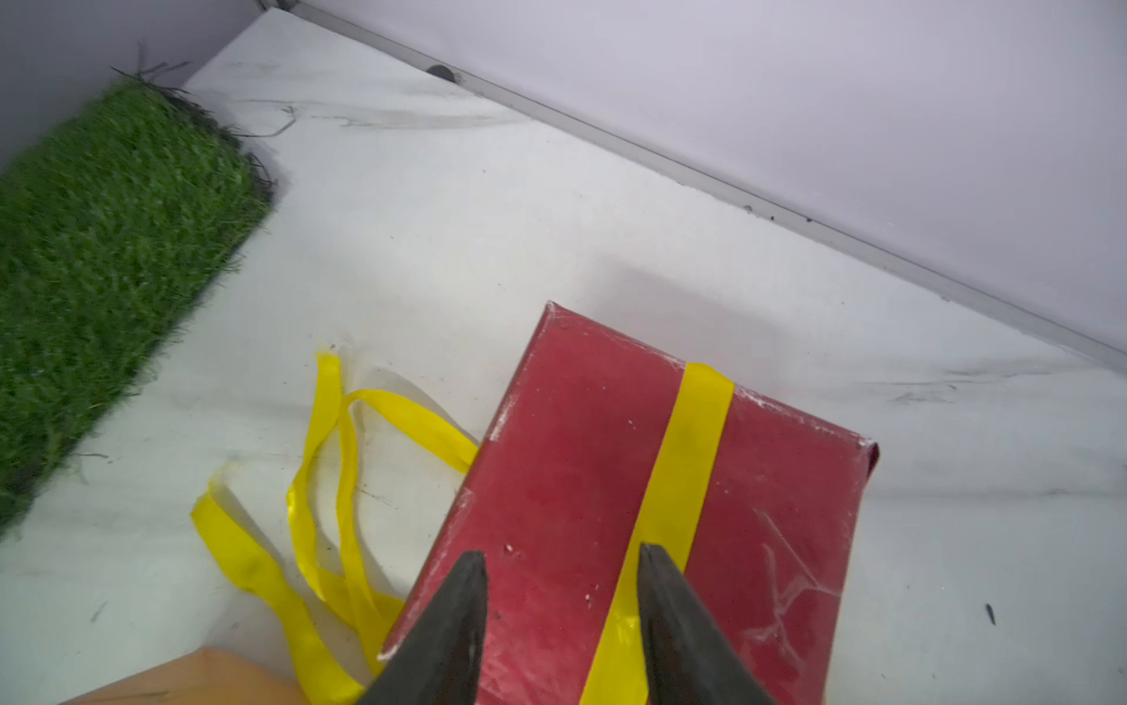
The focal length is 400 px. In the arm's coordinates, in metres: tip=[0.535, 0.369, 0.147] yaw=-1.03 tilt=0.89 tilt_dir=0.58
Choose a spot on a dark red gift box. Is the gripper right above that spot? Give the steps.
Dark red gift box: pixel (567, 489)
Going straight down, the gripper lands at: (565, 559)
Offset right in the image ≈ 0.001 m
Offset up in the image ≈ 0.021 m
Image right, in the arm's axes = (cos(yaw), sin(yaw)) = (cos(-1.03), sin(-1.03)) = (0.515, -0.857)
Image up, in the arm's axes = (-sin(yaw), cos(yaw)) = (0.857, 0.515)
Move = offset right × image right + offset up × image up = 0.001 × (0.515, -0.857) + 0.021 × (0.857, 0.515) = (0.019, 0.010) m
Target = tip + move = (0.535, 0.369) + (0.019, 0.010) = (0.554, 0.379) m
Length of the move = √(0.019² + 0.010²) = 0.021 m
Lined up (within 0.02 m)? 0.021 ≥ 0.02, so no
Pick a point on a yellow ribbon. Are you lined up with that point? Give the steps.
Yellow ribbon: pixel (692, 451)
Going straight down, the gripper lands at: (565, 559)
Offset right in the image ≈ 0.046 m
Offset up in the image ≈ 0.033 m
Image right, in the arm's axes = (cos(yaw), sin(yaw)) = (cos(-1.03), sin(-1.03)) = (0.515, -0.857)
Image up, in the arm's axes = (-sin(yaw), cos(yaw)) = (0.857, 0.515)
Move = offset right × image right + offset up × image up = 0.046 × (0.515, -0.857) + 0.033 × (0.857, 0.515) = (0.052, -0.022) m
Target = tip + move = (0.535, 0.369) + (0.052, -0.022) = (0.587, 0.347) m
Length of the move = √(0.052² + (-0.022)²) = 0.056 m
Lined up (within 0.02 m)? 0.056 ≥ 0.02, so no
